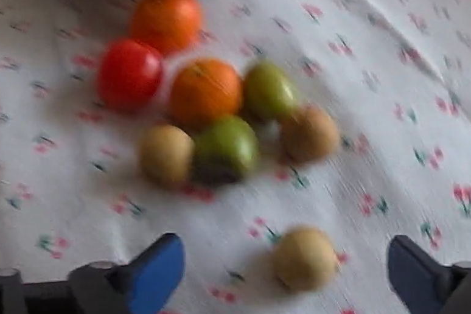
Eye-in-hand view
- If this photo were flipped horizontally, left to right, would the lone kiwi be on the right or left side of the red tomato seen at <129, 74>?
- left
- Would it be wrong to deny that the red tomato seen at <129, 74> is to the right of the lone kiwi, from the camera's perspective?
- no
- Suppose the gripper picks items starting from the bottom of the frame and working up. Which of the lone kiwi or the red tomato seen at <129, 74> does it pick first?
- the lone kiwi
